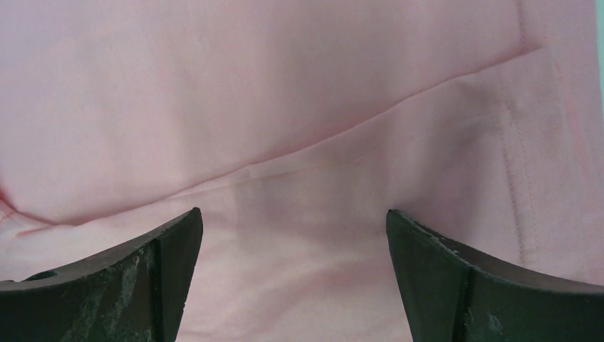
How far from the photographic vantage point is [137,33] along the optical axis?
6.99 inches

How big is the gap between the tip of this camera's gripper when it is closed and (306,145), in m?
0.036

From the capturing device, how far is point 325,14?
14.0 centimetres

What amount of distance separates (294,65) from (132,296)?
0.383 feet

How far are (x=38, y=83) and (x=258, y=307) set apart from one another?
21.9 centimetres

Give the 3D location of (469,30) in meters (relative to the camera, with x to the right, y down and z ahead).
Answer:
(0.067, -0.057, 0.122)

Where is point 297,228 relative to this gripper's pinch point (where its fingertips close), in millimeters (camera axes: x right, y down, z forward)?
(1, 10, 21)

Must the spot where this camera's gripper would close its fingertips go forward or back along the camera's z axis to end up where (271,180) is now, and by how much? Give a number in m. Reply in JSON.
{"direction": "forward", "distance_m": 0.020}

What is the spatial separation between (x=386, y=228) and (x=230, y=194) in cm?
8.9

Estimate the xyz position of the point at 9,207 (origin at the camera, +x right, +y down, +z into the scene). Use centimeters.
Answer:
(-25.4, 3.0, 26.4)

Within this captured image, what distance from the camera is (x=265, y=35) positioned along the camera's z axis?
152 millimetres

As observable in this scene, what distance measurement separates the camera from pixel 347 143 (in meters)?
0.150

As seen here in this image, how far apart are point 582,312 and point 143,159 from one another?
212mm

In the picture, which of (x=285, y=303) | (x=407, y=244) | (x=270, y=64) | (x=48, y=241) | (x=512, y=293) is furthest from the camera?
(x=48, y=241)

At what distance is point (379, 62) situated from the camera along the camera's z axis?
137 mm

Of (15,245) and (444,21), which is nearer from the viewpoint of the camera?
(444,21)

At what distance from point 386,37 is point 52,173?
10.05 inches

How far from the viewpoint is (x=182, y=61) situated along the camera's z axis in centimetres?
17.1

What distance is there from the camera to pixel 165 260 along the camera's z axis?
105 millimetres

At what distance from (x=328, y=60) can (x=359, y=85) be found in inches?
0.74

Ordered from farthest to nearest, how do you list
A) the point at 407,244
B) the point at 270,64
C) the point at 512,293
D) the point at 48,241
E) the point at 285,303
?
the point at 48,241 → the point at 285,303 → the point at 270,64 → the point at 407,244 → the point at 512,293

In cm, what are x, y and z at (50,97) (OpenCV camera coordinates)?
(-17.8, -5.3, 21.5)

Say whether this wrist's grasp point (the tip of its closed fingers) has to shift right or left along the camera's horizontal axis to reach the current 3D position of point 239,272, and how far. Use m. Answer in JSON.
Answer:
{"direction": "left", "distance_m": 0.035}

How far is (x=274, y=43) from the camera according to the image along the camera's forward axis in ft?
0.495

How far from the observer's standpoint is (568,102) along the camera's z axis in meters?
0.117

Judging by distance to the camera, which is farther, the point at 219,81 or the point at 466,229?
the point at 219,81

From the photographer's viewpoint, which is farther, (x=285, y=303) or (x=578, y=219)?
(x=285, y=303)
